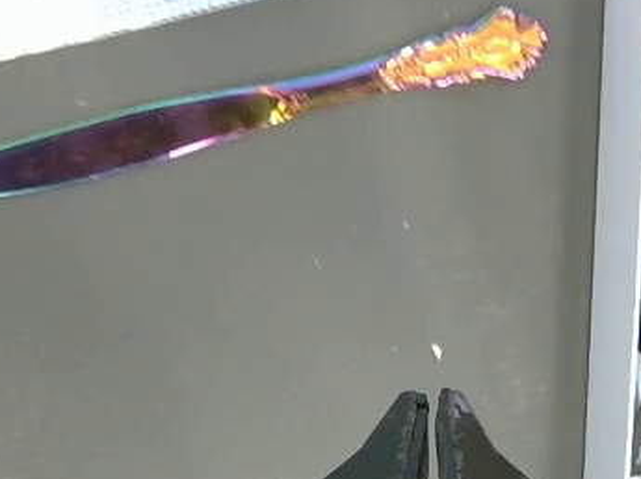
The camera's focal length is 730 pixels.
sideways move needed to align with the utensil near x=500, y=45?
Answer:
Right by 26 mm.
How deep is the utensil near x=500, y=45 relative to the fingertips, in the gripper's pointing direction?
Answer:
177 mm.
